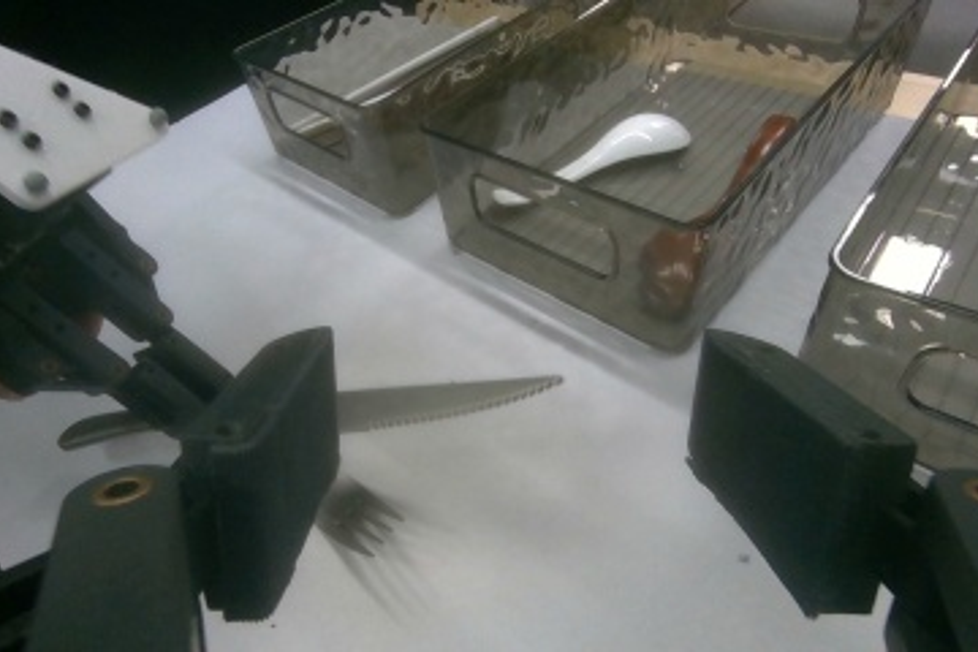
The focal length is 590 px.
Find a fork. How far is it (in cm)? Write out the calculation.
Location: (354, 514)
Opposite edges: (337, 541), (371, 495)
Apparent size = sqrt((371 - 337)^2 + (541 - 495)^2) = 57 px
Actual size ≈ 2.2 cm
Distance from the camera = focal length * actual size / apparent size = 590 * 2.2 / 57 = 22.8 cm
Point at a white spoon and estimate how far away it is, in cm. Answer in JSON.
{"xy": [647, 134], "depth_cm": 35.6}
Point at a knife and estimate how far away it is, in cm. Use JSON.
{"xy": [417, 403], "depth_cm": 21.7}
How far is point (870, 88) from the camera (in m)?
0.304
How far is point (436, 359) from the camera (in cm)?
29.1
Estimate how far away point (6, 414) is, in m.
0.314
